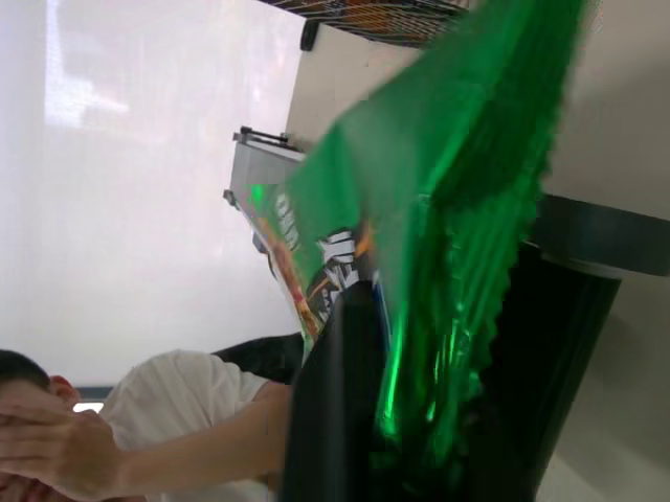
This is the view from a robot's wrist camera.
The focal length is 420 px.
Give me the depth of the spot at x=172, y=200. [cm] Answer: It's 89.5cm away.
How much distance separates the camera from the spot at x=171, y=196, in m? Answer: Roughly 0.890m from the viewpoint.
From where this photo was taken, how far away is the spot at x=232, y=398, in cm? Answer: Approximately 63.7cm.
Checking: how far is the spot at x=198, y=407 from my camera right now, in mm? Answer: Looks like 628mm.
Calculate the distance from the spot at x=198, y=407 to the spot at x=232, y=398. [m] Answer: I'd say 0.053m.
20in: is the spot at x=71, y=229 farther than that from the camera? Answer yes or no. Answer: yes
